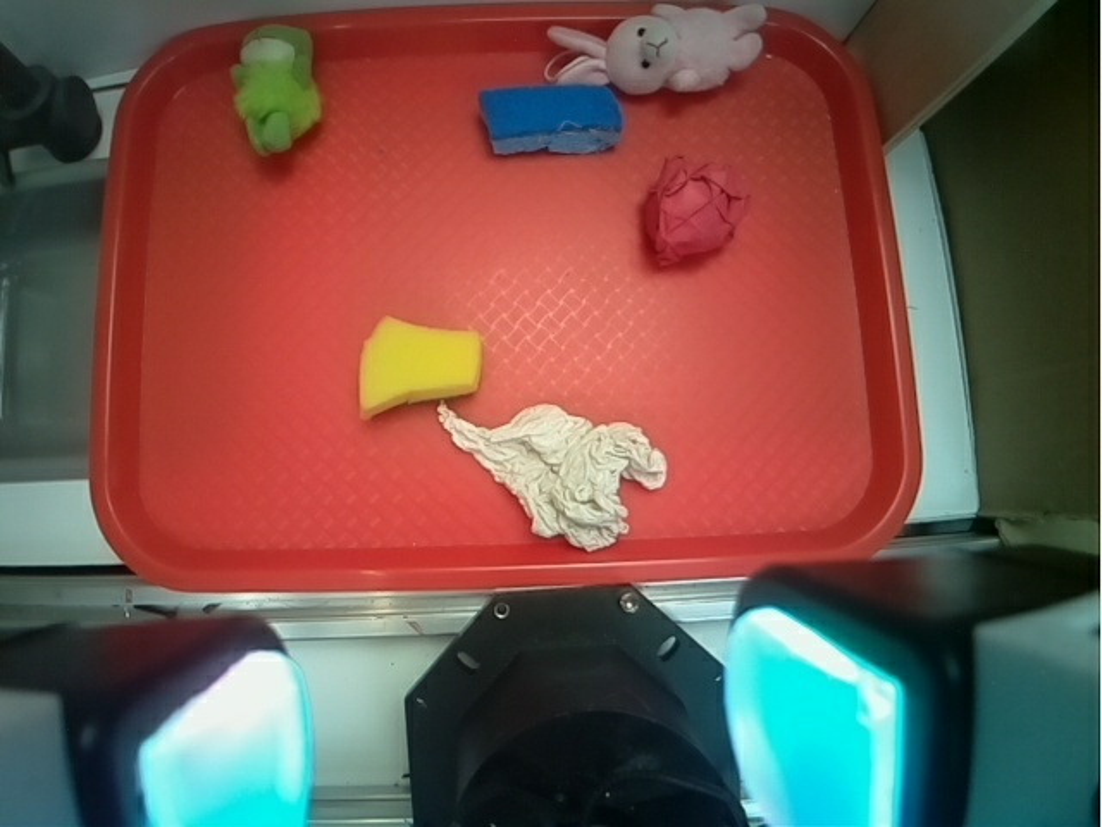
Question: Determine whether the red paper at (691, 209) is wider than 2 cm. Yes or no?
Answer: yes

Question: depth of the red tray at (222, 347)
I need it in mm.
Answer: Approximately 296 mm.

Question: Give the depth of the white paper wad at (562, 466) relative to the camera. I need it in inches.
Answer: Its depth is about 11.3 in.

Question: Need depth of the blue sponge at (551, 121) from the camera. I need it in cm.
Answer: Approximately 29.6 cm.

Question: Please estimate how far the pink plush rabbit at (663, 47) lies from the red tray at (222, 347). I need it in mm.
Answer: Best guess: 281 mm.

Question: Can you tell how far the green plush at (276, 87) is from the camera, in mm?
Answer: Its depth is about 282 mm.

